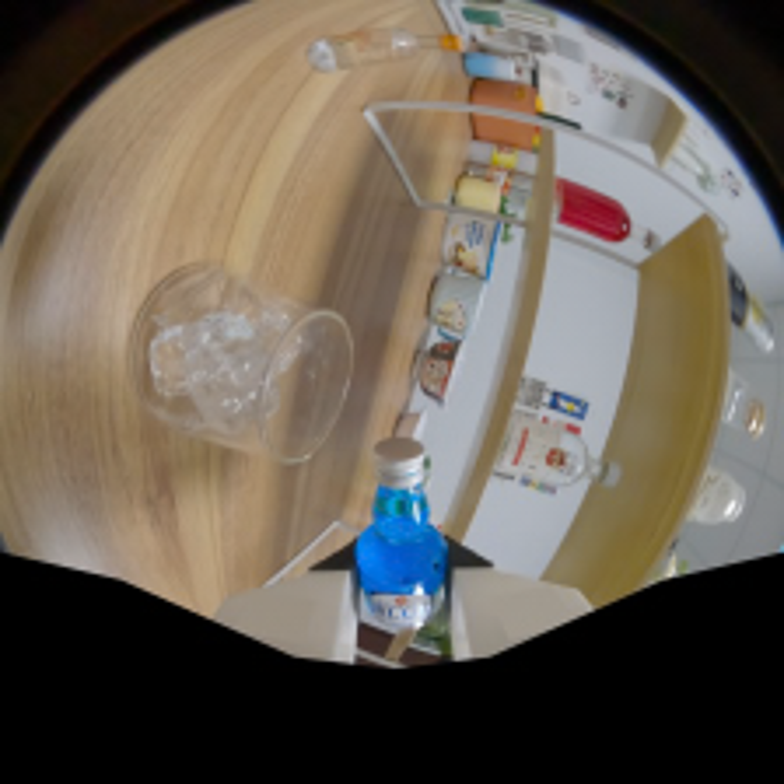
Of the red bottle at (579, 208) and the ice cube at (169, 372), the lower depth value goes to the ice cube.
